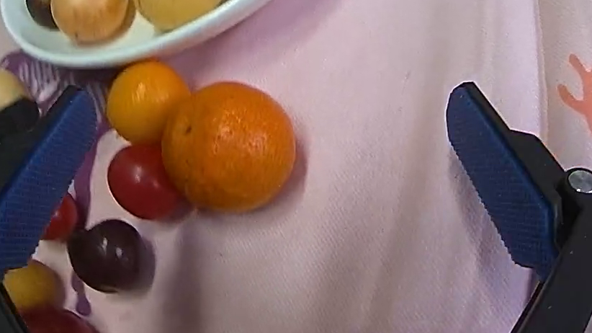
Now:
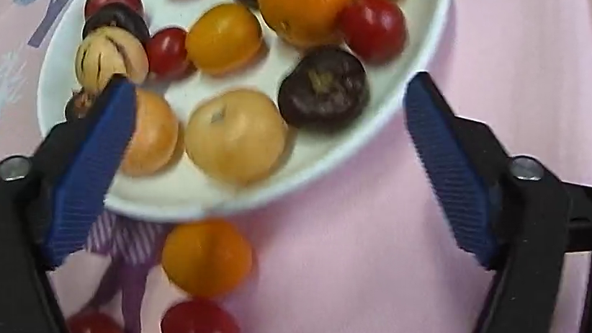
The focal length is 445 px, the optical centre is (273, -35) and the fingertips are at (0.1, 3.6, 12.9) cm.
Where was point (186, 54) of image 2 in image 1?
out of view
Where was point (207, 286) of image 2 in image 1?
[150, 128]
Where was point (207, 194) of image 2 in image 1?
[156, 39]
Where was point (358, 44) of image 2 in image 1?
out of view
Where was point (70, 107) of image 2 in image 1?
out of view
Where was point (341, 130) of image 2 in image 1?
out of view
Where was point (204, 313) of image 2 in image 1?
[148, 153]
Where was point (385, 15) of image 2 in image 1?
out of view
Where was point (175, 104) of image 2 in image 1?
out of view
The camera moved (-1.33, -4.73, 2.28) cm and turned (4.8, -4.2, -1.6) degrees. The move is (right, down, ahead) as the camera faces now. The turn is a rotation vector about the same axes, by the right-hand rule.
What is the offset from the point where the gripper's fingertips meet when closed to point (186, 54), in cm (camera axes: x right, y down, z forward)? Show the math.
In image 1: out of view, so can't triangulate
Depth by eye: about 23.0 cm
Right of the camera: about -4.6 cm
Down from the camera: about 4.8 cm
Offset = (right, down, depth) - fingertips = (-4.6, 4.8, 23.0) - (0.1, 3.6, 12.9) = (-4.7, 1.2, 10.1) cm
Would the fingertips close on that exact spot? no
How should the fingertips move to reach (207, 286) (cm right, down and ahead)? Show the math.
In image 1: (150, 128)
Lens distortion: too large to triangulate
Depth by eye: about 13.5 cm
Right of the camera: about -2.5 cm
Down from the camera: about 12.2 cm
Offset = (right, down, depth) - fingertips = (-2.5, 12.2, 13.5) - (0.1, 3.6, 12.9) = (-2.6, 8.6, 0.6) cm
Would the fingertips close on that exact spot? no
